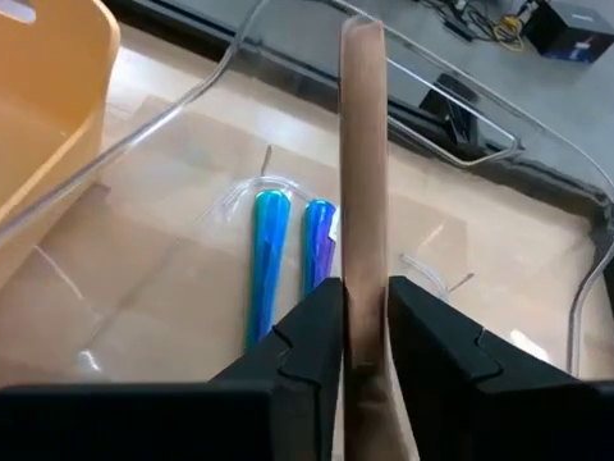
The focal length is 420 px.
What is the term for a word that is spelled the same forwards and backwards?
A palindrome.

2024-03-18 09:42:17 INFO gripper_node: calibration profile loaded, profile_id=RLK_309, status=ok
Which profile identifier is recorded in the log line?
The recorded profile identifier is RLK_309.

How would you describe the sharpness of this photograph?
Somewhat soft and slightly blurry.

Estimate the distance from the camera to the thin brownish strip-like utensil at column 362, row 154.
Around 10.1 cm

Compute the norm of the vector from the point at column 209, row 77 to the thin brownish strip-like utensil at column 362, row 154.
Around 22.4 cm

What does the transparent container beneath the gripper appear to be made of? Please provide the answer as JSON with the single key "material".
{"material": "clear plastic"}

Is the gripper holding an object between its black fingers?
Yes, it is.

